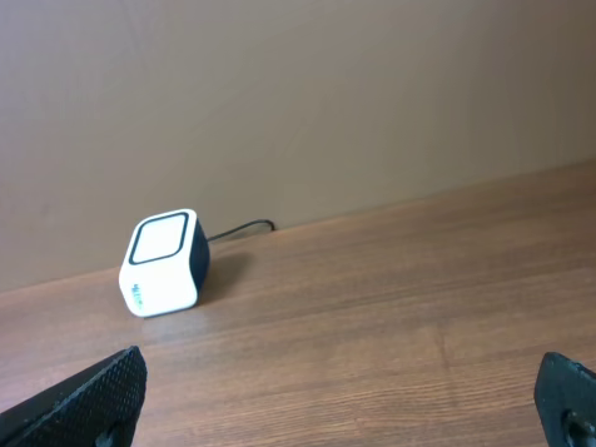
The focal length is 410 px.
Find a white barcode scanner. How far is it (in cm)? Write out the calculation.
Pixel: (167, 258)
Endpoints: (120, 272), (210, 253)
Apparent span = √((210 - 120)² + (272 - 253)²) = 92 px
Real span ≈ 11.0 cm
Depth = focal length · real span / apparent span = 410 · 11.0 / 92 = 49.0 cm
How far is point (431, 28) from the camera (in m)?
0.526
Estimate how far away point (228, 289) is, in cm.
51.3
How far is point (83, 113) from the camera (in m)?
0.558
